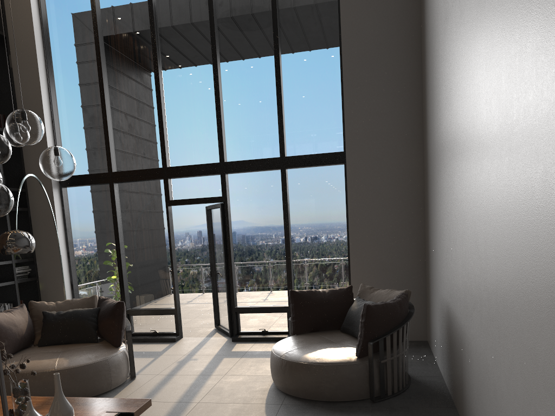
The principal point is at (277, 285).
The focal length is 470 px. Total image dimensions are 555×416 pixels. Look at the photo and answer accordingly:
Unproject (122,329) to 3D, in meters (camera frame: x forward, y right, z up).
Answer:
(5.21, -1.70, -0.48)

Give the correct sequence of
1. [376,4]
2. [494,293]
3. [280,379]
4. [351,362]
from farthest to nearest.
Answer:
[376,4] → [280,379] → [351,362] → [494,293]

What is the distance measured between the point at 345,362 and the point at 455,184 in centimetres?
175

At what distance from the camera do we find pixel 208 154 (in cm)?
670

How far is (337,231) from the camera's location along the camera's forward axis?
21.3 ft

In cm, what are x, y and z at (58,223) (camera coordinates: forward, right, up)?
(707, -327, 92)

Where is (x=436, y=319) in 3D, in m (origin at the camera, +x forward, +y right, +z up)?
(5.20, 1.74, -0.37)

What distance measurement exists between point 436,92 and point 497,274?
2791mm

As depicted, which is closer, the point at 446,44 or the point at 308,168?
the point at 446,44

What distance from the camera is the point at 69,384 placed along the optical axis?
181 inches

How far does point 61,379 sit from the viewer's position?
4.56 meters

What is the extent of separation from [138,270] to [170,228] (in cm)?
85

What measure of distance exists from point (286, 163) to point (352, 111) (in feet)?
3.52

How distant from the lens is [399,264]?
6132 mm

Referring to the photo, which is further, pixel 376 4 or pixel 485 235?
pixel 376 4

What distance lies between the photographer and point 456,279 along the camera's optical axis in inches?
150

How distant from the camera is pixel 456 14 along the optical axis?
3433 mm

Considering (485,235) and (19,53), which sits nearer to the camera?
(485,235)

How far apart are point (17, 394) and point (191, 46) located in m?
5.22

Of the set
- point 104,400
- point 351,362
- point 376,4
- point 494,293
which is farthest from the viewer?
point 376,4

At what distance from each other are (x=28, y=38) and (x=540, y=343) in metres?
7.63

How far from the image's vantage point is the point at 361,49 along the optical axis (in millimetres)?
5866

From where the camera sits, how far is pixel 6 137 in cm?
329
